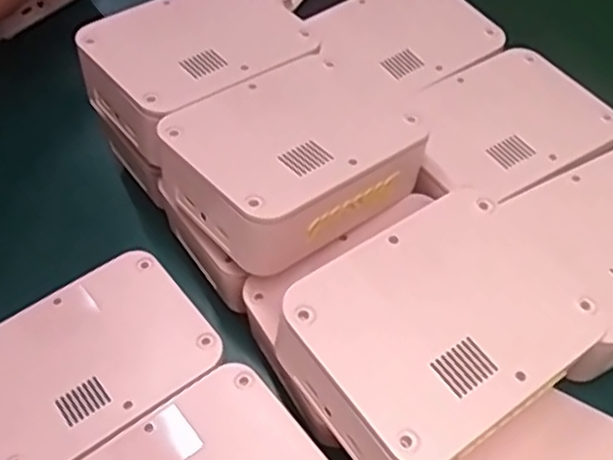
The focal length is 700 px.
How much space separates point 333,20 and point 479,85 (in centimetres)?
10.7

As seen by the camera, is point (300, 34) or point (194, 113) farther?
point (300, 34)

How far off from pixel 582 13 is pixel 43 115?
43.6 cm

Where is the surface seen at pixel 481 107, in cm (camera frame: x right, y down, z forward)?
(10.8, -7.5, 43.8)

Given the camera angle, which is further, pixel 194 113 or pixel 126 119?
pixel 126 119

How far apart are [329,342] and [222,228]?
98mm

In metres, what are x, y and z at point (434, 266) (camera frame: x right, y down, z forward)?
(0.059, 0.017, 0.327)

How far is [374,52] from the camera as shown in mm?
462

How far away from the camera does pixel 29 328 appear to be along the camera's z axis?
0.394 meters

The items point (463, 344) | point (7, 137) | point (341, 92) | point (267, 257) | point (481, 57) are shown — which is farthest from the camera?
point (7, 137)

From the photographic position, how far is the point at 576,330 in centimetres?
31.3

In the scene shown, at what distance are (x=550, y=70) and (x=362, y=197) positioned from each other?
0.180m

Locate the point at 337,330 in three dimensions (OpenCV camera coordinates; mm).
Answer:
(13, 43, 300)

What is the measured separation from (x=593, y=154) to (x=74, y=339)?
0.316 metres

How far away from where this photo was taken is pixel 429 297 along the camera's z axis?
12.41 inches

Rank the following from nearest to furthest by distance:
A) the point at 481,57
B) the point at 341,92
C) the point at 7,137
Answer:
1. the point at 341,92
2. the point at 481,57
3. the point at 7,137

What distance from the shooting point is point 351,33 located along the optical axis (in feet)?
1.534

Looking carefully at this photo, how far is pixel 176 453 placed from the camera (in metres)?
0.345

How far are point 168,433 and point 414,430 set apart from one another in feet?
0.451

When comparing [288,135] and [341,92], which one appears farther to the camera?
[341,92]

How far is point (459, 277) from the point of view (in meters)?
0.325

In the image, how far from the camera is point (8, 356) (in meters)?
0.384

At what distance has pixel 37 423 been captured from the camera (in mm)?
352
